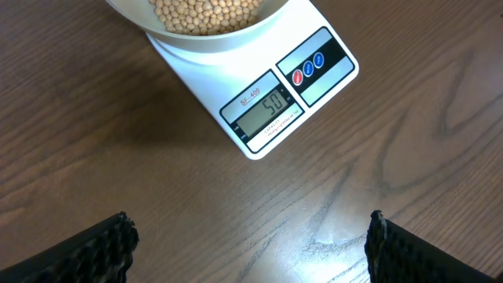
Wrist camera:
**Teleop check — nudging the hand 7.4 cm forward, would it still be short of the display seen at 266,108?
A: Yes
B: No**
A

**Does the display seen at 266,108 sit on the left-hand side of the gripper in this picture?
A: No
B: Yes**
A

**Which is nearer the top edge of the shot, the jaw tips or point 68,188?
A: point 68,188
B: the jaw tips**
A

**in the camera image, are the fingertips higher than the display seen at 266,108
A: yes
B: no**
B

